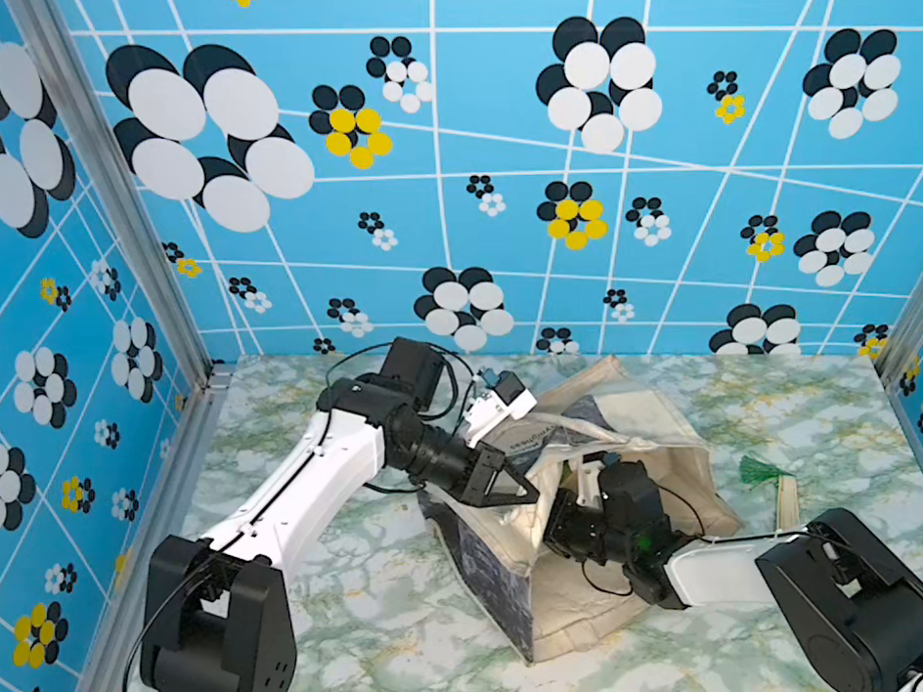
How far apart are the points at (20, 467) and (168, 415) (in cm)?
36.5
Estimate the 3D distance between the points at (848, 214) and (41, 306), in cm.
108.5
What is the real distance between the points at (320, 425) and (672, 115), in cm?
64.2
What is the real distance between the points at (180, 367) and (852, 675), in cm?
109.9
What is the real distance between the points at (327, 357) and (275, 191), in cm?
31.8
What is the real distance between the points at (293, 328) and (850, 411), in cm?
92.6
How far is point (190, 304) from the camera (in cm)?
116.2
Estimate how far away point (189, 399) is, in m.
1.251
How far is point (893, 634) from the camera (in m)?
0.538
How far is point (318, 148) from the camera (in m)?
0.969
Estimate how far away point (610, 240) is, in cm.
108.8
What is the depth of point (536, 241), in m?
1.084
